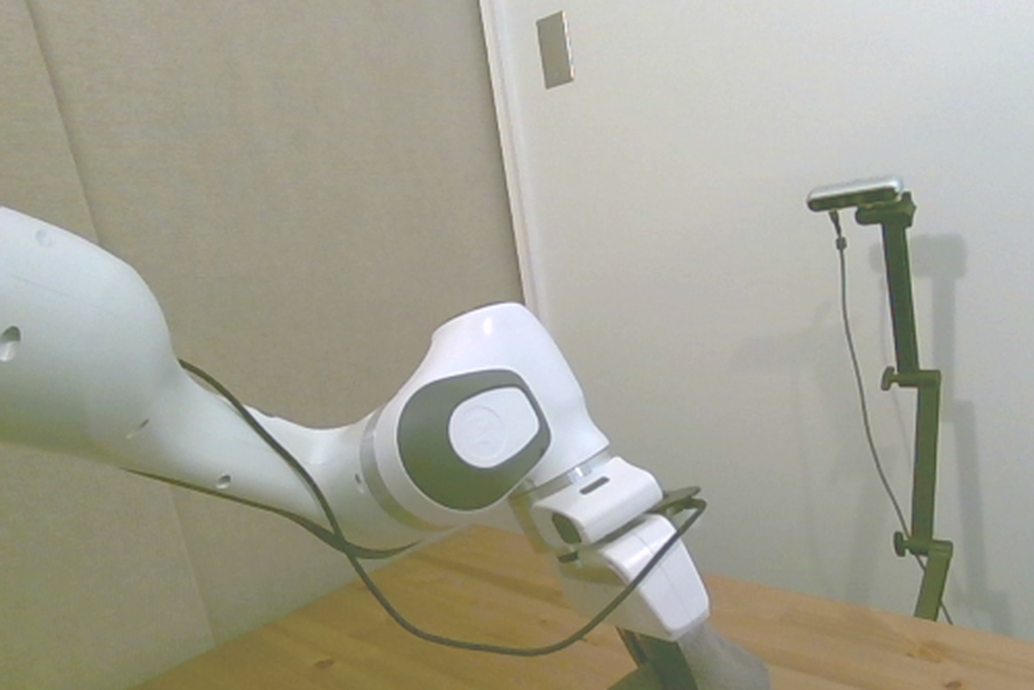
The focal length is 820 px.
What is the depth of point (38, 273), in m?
0.369
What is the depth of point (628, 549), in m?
0.521
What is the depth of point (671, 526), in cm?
53.2
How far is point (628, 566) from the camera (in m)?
0.516
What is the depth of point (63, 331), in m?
0.372
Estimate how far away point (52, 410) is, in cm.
38.2
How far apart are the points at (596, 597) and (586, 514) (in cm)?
11.8
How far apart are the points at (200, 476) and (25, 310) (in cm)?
16.8
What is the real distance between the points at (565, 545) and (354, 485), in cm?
14.6
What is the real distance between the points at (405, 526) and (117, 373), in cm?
19.4
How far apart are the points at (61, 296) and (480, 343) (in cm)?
24.4
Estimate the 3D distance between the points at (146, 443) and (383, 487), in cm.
13.2
